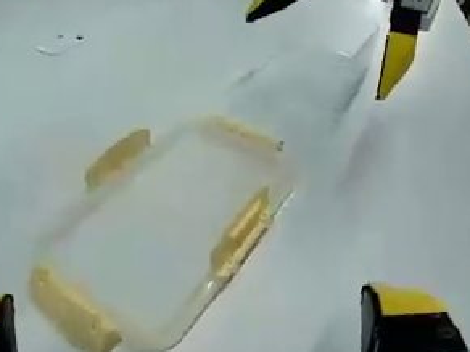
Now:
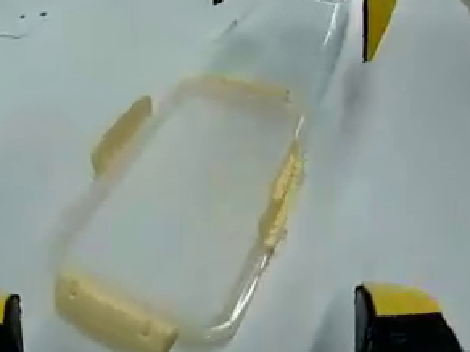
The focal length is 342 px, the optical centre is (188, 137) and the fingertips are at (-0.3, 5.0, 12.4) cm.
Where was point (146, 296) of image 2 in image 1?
[106, 298]
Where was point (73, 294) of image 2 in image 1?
[42, 282]
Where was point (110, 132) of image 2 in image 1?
[106, 155]
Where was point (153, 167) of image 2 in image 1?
[141, 192]
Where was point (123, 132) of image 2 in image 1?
[119, 156]
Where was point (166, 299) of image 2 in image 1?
[122, 304]
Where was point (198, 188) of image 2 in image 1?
[175, 216]
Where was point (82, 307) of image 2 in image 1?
[48, 294]
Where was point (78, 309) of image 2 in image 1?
[44, 295]
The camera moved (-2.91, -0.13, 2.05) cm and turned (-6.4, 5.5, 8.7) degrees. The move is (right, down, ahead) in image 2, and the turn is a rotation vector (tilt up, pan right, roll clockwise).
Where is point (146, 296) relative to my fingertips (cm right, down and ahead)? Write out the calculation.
In image 1: (106, 298)
Lens distortion: significant, but it mostly cancels in the depth
Without the rotation = (106, 298) rotated by (6.4, -5.5, -8.7) degrees = (97, 269)
Disparity in x = 97 - 146 = -49 px
Pixels from centre = 97 - 188 = -91 px
Depth = (focal length * move right - pixels from centre * move ahead) / disparity = (342 * (-2.91) - (-91) * 2.05) / (-49) = (-995.22 - (-186.55)) / (-49) = -808.67 / (-49) = 16.5 cm
Right of the camera: about -2.2 cm
Down from the camera: about 8.4 cm
From the fingertips = (right, down, depth) - fingertips = (-2.2, 8.4, 16.5) - (-0.3, 5.0, 12.4) = (-1.9, 3.4, 4.1) cm
Between the fingers? no
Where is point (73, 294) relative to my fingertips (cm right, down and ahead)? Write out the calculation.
In image 1: (42, 282)
Lens distortion: too large to triangulate
Depth by eye: about 14.4 cm
Right of the camera: about -5.5 cm
Down from the camera: about 7.5 cm
From the fingertips = (right, down, depth) - fingertips = (-5.5, 7.5, 14.4) - (-0.3, 5.0, 12.4) = (-5.2, 2.5, 2.0) cm
Between the fingers? no
